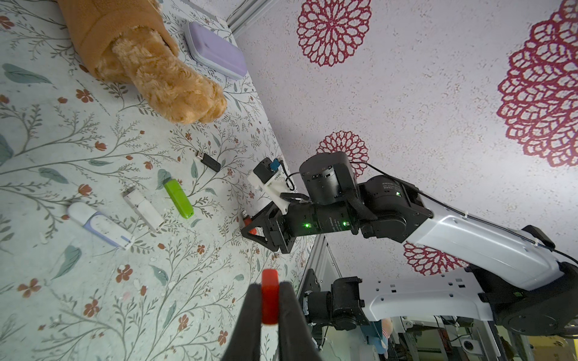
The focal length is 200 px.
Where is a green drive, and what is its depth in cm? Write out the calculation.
Position in the image: (178, 198)
Opposite edges: (169, 181), (190, 217)
Span in the image = sqrt((190 - 169)^2 + (217 - 181)^2) = 42 px
Actual span: about 6.0 cm
Depth = focal length * actual span / span in the image = 200 * 6.0 / 42 = 28.6 cm
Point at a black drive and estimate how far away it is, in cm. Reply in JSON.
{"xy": [207, 161], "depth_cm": 38.6}
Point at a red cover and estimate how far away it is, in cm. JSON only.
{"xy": [270, 300], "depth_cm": 8.1}
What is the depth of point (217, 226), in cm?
36.4
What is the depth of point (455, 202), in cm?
62.6
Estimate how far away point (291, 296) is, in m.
0.08
